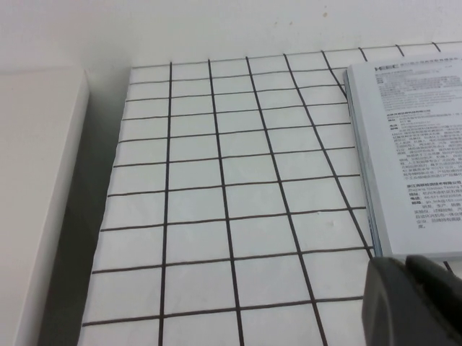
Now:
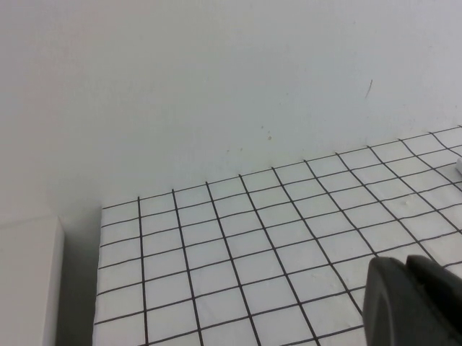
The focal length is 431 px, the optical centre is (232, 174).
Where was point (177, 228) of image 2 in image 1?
[209, 95]
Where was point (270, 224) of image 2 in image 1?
[312, 103]
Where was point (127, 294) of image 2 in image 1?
[150, 146]
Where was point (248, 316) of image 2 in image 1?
[277, 181]
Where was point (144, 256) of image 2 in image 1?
[172, 115]
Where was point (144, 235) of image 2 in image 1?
[173, 97]
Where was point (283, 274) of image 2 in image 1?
[320, 149]
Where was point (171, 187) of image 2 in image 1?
[207, 57]
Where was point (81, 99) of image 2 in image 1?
out of view
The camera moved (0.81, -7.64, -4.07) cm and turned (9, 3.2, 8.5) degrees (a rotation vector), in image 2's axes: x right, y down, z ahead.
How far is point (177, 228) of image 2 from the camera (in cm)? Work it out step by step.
Same point in image 1: (209, 95)
Lens distortion: small
With the camera's turn undone = (209, 95) rotated by (-9, -3.2, -8.5) degrees = (179, 169)
Parallax in y = 169 − 228 = -59 px
Pixels from centre = 169 − 174 = -5 px
Depth = (focal length × move down − pixels from centre × move ahead) ÷ parallax = (431 × (-7.64) − (-5) × (-4.07)) ÷ (-59) = (-3292.84 − 20.35) ÷ (-59) = -3313.19 ÷ (-59) = 56.2 cm
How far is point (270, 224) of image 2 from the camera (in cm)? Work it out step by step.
Same point in image 1: (312, 103)
Lens distortion: small
With the camera's turn undone = (312, 103) rotated by (-9, -3.2, -8.5) degrees = (280, 162)
Parallax in y = 162 − 224 = -62 px
Pixels from centre = 162 − 174 = -12 px
Depth = (focal length × move down − pixels from centre × move ahead) ÷ parallax = (431 × (-7.64) − (-12) × (-4.07)) ÷ (-62) = (-3292.84 − 48.84) ÷ (-62) = -3341.68 ÷ (-62) = 53.9 cm
